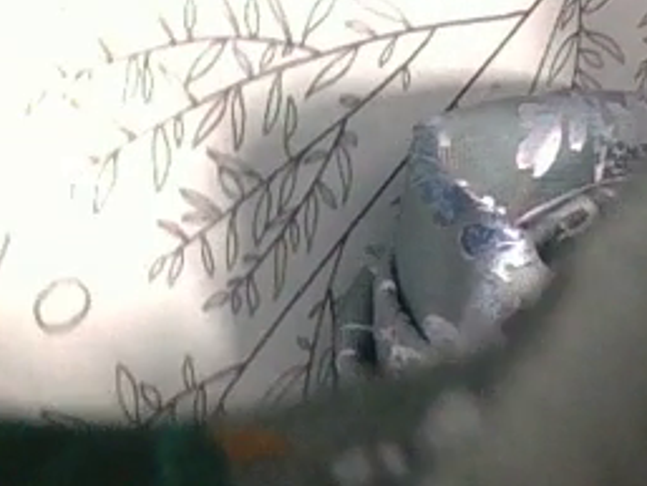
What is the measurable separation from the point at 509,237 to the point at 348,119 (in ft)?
0.116

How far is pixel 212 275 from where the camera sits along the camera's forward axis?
0.138 metres

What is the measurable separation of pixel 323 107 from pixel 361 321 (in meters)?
0.028

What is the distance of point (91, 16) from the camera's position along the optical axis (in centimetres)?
12.4

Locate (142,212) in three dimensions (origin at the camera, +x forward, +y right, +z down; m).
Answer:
(0.131, -0.020, -0.003)

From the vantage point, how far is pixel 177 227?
134 mm

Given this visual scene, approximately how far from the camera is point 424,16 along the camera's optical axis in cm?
15.0

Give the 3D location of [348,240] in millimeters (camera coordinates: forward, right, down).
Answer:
(149, 4, 0)

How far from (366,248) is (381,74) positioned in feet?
0.077

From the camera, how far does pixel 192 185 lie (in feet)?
0.440

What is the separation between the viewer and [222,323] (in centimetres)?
13.9

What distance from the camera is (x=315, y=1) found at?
0.140 metres

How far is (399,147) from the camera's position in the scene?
152mm

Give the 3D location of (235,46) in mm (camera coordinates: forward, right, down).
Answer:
(134, -10, -23)

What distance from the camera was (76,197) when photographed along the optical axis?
0.414 feet

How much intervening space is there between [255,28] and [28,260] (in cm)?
3.8
